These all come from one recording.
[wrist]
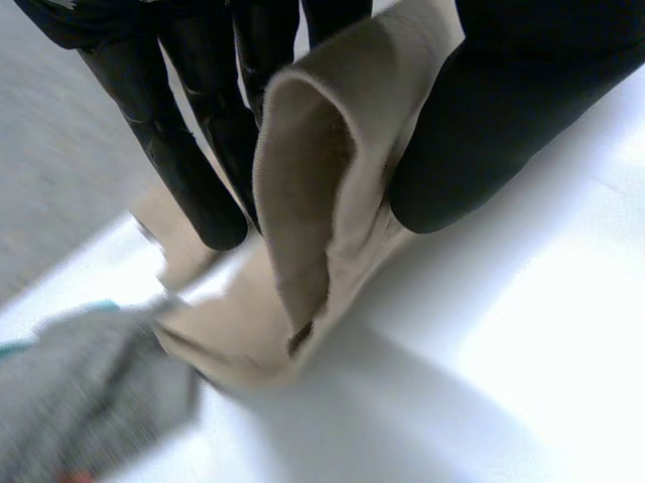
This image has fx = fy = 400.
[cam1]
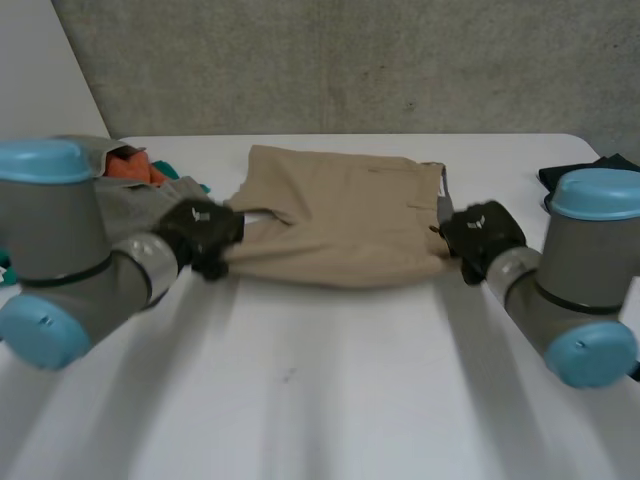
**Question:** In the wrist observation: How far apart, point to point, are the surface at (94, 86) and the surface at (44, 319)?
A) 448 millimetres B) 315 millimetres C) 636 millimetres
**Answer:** B

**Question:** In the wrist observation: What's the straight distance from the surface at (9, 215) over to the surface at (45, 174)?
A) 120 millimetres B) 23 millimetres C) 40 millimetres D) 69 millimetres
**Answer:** D

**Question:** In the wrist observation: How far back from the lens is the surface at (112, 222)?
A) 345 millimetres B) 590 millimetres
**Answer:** B

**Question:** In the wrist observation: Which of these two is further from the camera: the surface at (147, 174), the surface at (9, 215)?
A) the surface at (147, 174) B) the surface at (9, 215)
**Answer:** A

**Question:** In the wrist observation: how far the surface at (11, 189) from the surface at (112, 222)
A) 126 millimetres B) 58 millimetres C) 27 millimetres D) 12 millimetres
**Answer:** A

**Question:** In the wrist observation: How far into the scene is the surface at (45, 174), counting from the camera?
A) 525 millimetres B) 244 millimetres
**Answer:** A

